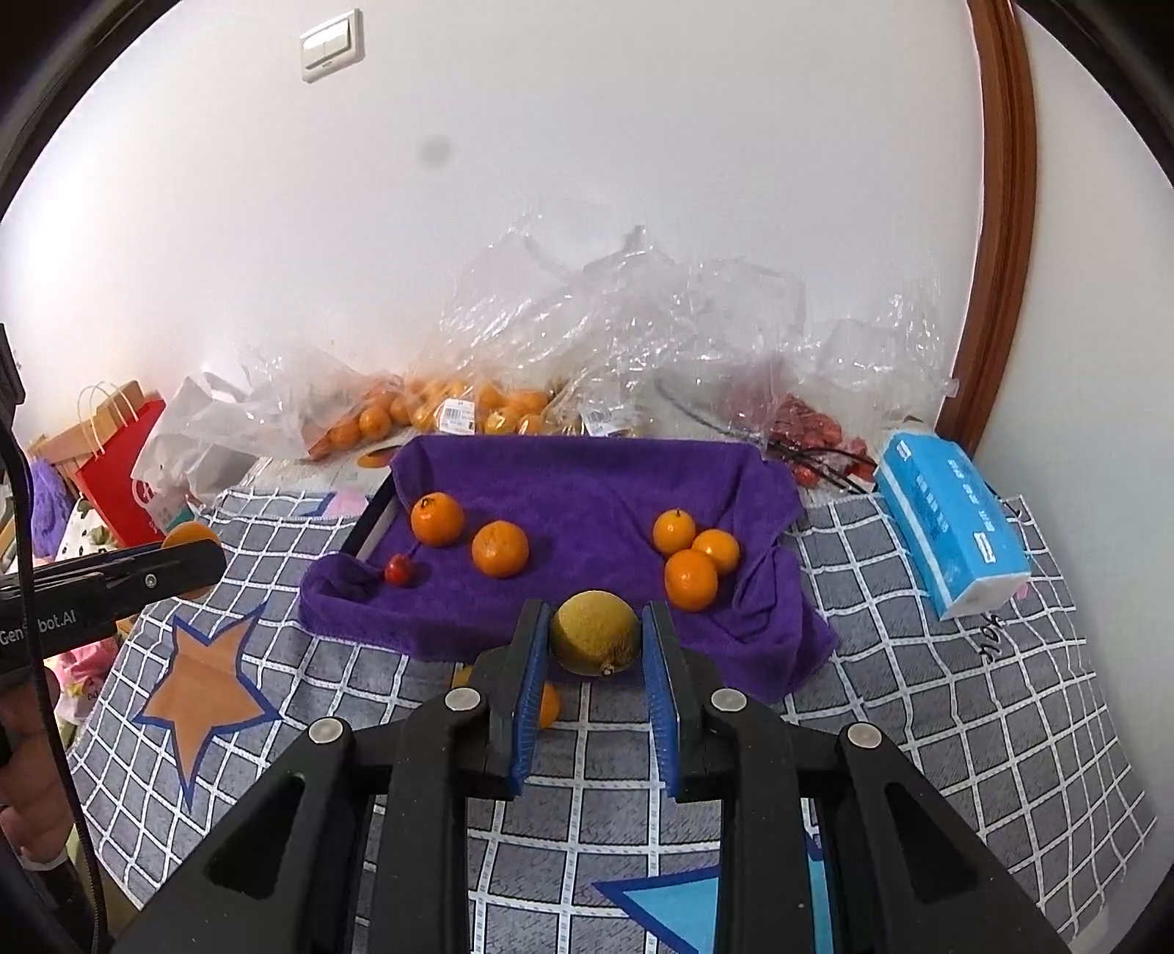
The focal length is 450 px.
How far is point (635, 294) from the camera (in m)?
0.369
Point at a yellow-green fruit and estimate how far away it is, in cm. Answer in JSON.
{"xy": [593, 627], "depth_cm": 11.3}
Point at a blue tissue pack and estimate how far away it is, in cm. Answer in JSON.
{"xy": [963, 544], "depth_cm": 24.0}
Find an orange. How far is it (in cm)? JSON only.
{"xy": [499, 544], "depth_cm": 31.3}
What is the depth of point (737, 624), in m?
0.282
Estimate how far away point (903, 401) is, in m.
0.420
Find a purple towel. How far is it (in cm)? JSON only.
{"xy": [585, 498], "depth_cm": 38.7}
